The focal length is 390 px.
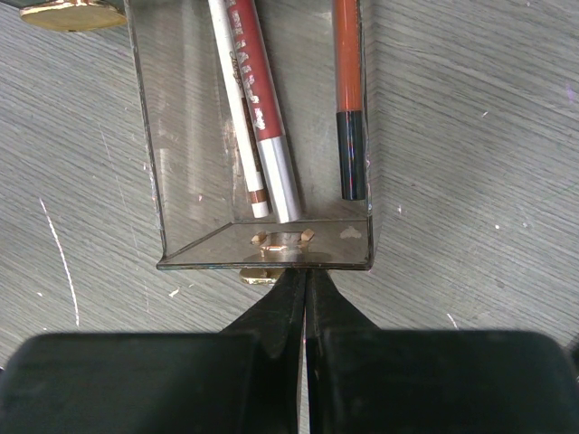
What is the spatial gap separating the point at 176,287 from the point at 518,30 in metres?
0.209

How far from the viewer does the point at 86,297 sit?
242 millimetres

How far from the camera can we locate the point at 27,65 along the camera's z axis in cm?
22.3

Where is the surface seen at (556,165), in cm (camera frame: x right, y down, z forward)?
(11.7, -2.3, 16.3)

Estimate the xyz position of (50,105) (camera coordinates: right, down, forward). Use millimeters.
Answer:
(-132, -62, 224)

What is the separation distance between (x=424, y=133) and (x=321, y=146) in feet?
0.158

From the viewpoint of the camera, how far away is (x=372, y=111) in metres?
0.180

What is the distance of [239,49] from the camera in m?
0.176

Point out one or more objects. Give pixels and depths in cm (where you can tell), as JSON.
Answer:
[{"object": "gold knob", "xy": [261, 275], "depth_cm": 15.2}, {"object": "black cap", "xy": [351, 155], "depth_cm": 16.9}, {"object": "thin white pencil", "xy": [237, 117], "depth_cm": 18.4}, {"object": "drawer", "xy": [155, 152]}]

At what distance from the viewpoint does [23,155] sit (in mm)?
235

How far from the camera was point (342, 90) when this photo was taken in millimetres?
167

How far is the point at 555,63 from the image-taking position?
0.514ft

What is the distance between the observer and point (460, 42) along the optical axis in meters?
0.165

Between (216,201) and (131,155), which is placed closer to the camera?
(216,201)

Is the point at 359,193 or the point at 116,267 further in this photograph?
the point at 116,267

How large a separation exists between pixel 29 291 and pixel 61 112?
4.52 inches

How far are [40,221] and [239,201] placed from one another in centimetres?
13.0

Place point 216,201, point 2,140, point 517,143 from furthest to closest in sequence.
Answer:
point 2,140, point 216,201, point 517,143
